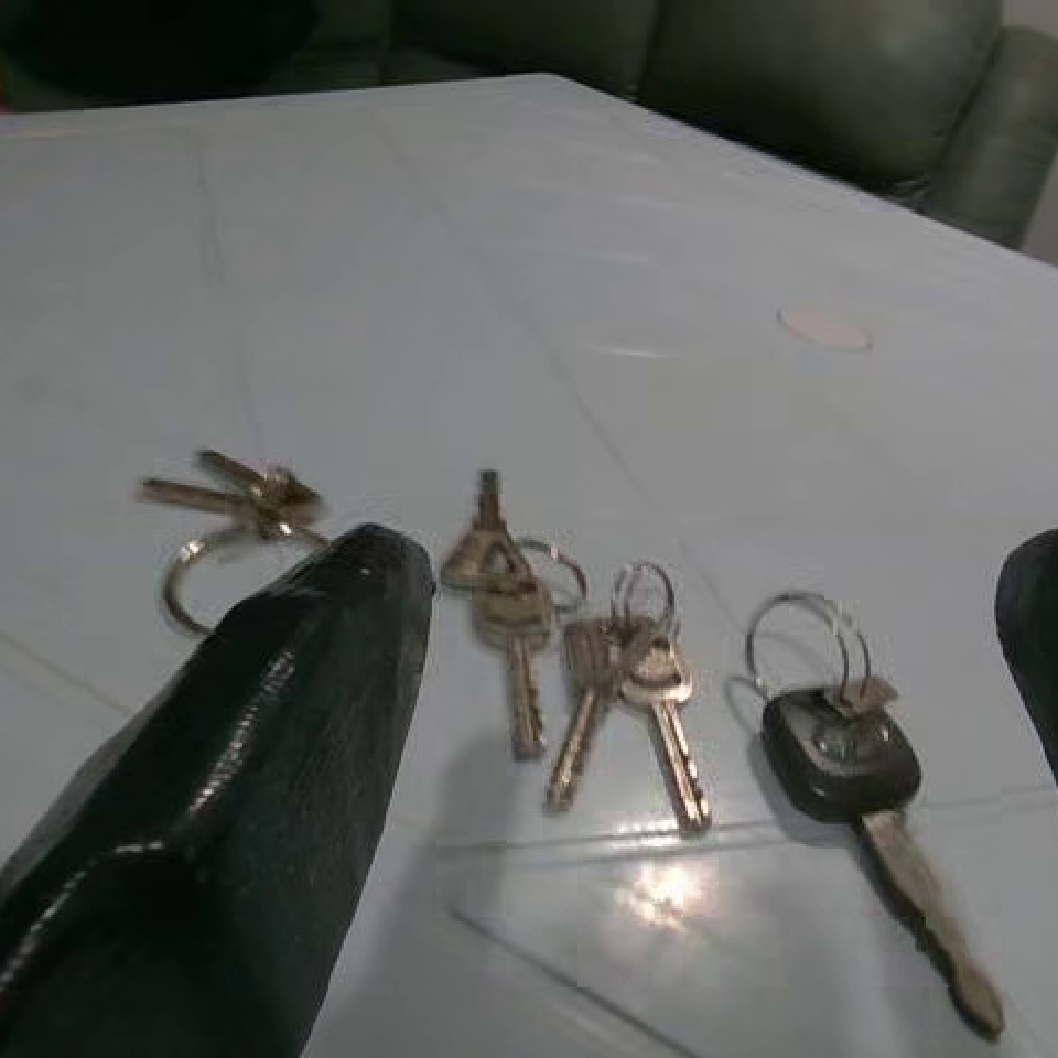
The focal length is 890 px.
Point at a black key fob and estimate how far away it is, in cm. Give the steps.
Position in the image: (847, 765)
Opposite edges: (809, 691), (869, 811)
Apparent span = sqrt((869 - 809)^2 + (811 - 691)^2) = 134 px
Actual span ≈ 3.0 cm
Distance = focal length * actual span / apparent span = 890 * 3.0 / 134 = 19.9 cm
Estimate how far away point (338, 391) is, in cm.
28.9
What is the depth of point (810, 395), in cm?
38.3
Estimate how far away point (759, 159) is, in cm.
76.3
